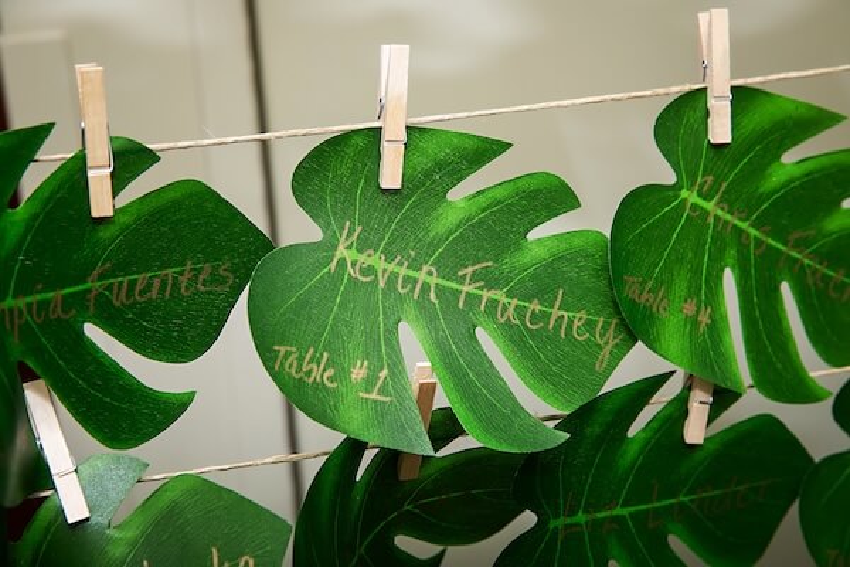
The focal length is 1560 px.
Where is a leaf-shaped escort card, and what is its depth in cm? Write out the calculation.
Position in the image: (432, 295)
Edge pixels: (259, 267), (625, 326)
Apparent size = sqrt((625 - 259)**2 + (326 - 267)**2) = 371 px
Real size ~ 18.2 cm
Distance = focal length * real size / apparent size = 1560 * 18.2 / 371 = 76.5 cm
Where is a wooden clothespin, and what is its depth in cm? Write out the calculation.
Position in the image: (95, 139)
Edge pixels: (88, 64), (104, 217)
Apparent size = sqrt((104 - 88)**2 + (217 - 64)**2) = 154 px
Real size ~ 7.1 cm
Distance = focal length * real size / apparent size = 1560 * 7.1 / 154 = 71.9 cm
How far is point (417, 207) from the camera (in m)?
0.761
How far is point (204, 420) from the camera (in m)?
0.866
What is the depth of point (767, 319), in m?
0.825
